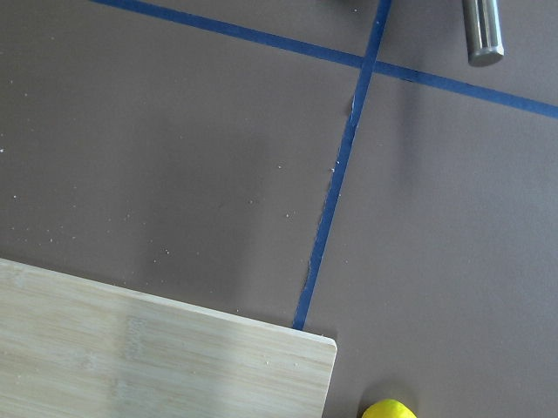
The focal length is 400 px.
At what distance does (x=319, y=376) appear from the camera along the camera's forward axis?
0.34 m

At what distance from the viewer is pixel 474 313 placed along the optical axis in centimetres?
35.0

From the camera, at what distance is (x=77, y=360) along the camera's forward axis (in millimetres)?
348

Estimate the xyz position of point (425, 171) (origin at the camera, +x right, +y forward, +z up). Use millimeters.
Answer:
(125, 347, 32)

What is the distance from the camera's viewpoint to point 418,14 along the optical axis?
1.124 ft

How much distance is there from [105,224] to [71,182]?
0.159ft

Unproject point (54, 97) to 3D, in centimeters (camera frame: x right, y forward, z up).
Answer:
(-20.0, 35.6, 9.8)

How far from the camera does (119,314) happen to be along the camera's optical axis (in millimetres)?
346

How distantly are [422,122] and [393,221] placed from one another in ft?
0.29

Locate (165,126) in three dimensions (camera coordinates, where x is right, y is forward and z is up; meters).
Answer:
(-0.101, 0.354, 0.071)

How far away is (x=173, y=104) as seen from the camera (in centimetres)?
35.3

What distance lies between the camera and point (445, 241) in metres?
0.35

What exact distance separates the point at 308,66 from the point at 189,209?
6.36 inches

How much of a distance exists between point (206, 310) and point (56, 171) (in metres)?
0.18

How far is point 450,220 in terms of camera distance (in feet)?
1.14

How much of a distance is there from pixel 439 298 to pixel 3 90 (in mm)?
427

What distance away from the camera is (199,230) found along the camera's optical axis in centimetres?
35.6

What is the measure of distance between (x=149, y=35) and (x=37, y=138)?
13.6cm
